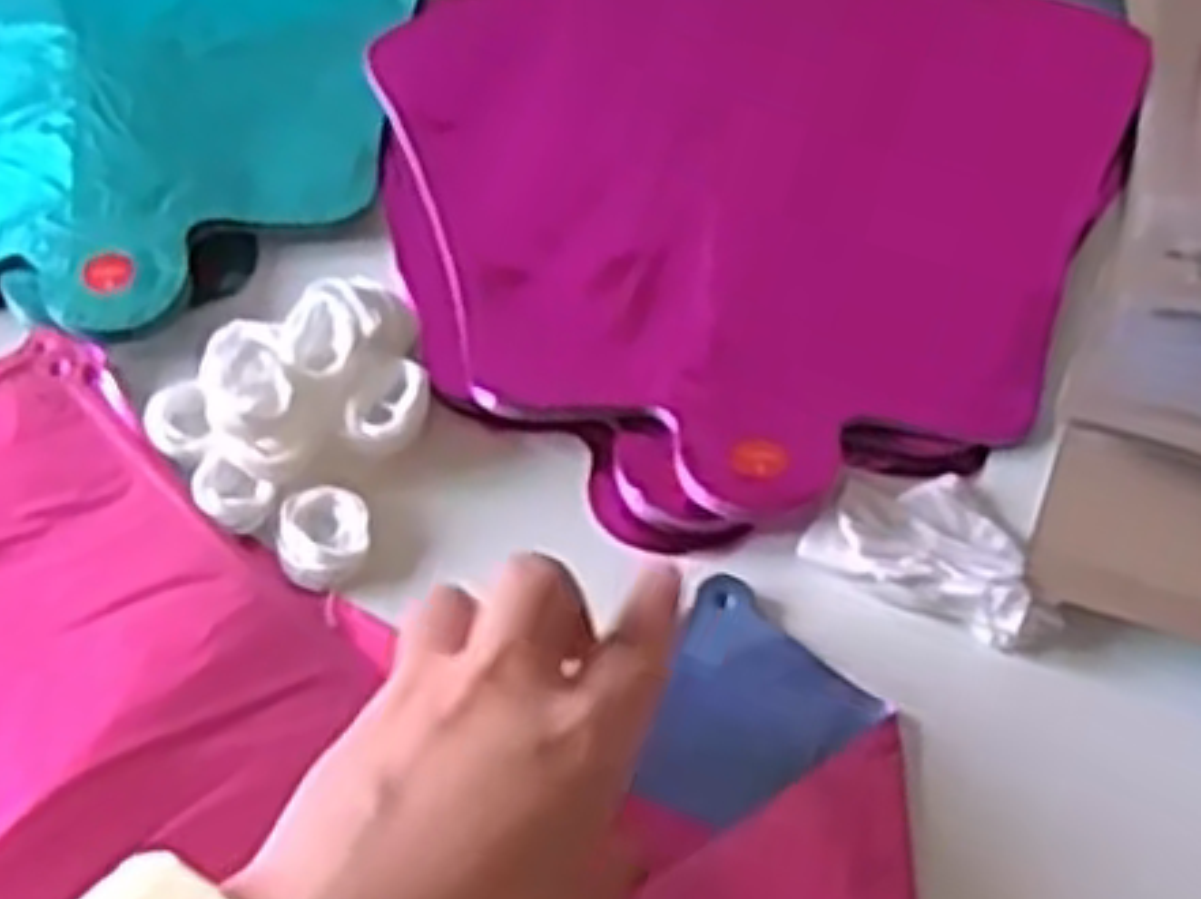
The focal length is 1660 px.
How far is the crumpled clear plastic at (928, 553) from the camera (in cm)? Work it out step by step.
Edge pixels: (810, 523), (1058, 630)
Actual size ~ 7.2 cm
Size in pixels = sqrt((1058 - 810)**2 + (630 - 523)**2) = 270 px
Depth = focal length * actual size / size in pixels = 1660 * 7.2 / 270 = 44.3 cm
